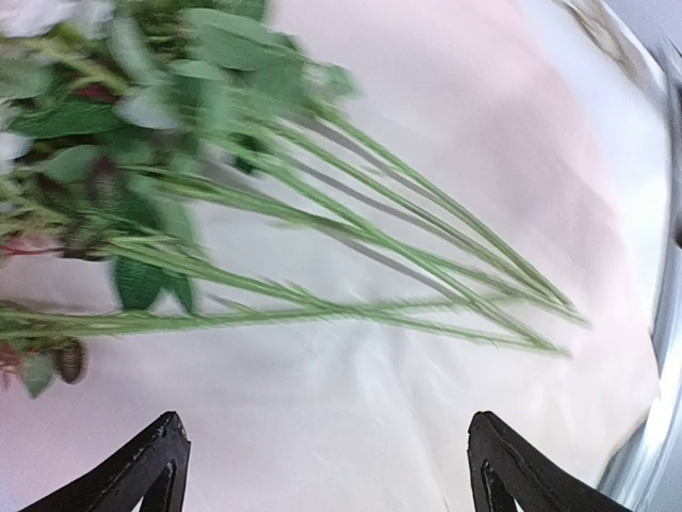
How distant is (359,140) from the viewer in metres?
0.220

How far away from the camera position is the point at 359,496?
0.615 feet

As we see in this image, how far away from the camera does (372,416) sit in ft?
0.646

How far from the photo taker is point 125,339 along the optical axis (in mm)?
172

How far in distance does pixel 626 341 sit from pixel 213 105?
15.20 inches

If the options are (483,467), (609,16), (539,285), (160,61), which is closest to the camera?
(483,467)

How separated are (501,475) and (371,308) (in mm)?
138

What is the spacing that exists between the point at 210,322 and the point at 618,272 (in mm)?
347

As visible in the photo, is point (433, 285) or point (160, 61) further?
point (433, 285)

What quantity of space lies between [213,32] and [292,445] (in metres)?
0.222

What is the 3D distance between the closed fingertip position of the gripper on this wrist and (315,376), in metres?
0.102

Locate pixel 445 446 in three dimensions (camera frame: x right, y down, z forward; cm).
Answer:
(7.5, 12.8, 20.4)

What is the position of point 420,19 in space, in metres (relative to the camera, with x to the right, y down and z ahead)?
(0.073, -0.188, 0.250)

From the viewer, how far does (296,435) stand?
0.186 m

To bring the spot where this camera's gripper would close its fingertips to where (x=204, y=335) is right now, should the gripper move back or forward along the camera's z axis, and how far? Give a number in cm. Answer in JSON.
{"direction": "forward", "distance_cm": 9.0}

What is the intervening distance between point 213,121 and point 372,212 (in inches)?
4.19

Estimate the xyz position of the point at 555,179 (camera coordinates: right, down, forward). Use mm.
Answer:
(187, -58, 259)

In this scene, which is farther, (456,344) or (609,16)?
(609,16)

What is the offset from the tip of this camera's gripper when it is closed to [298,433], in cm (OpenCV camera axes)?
(-1.8, 5.0, 9.3)

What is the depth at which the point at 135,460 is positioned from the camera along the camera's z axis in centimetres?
6.4

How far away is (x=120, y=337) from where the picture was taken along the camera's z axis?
17.2 cm

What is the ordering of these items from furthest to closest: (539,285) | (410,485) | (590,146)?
(590,146)
(539,285)
(410,485)

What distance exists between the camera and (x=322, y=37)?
0.227 meters

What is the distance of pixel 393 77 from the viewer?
23.4 centimetres

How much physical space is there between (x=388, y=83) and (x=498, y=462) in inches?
9.11

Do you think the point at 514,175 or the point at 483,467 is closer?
the point at 483,467

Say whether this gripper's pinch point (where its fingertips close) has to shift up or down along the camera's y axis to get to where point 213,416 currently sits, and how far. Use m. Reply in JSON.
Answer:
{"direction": "down", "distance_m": 0.038}
